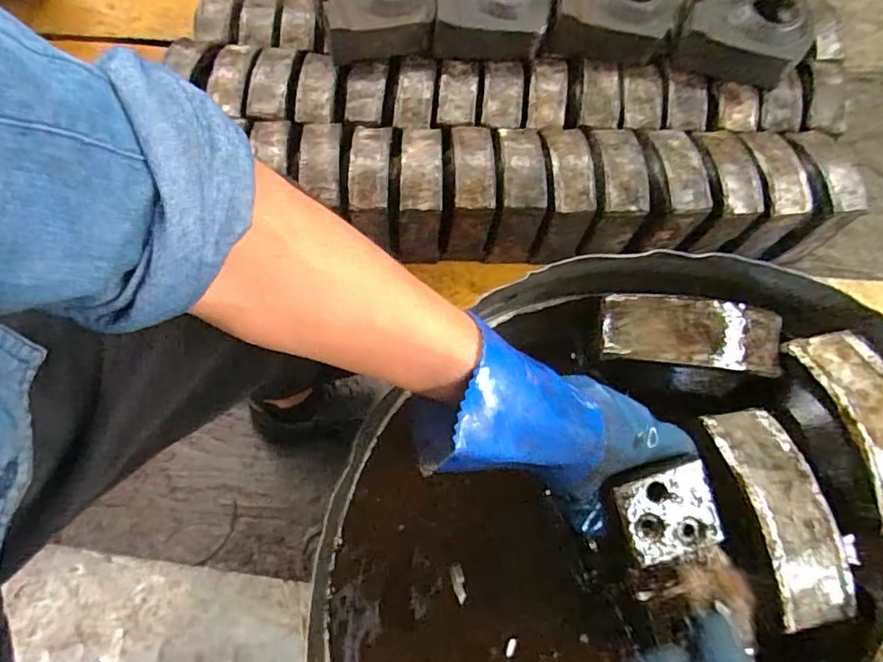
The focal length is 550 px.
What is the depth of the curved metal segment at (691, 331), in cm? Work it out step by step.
Endpoints: (600, 322), (780, 342)
Actual span ~ 15.5 cm
Span in the image = sqrt((780 - 600)**2 + (342 - 322)**2) = 181 px
Distance from the camera = focal length * actual span / span in the image = 550 * 15.5 / 181 = 47.1 cm
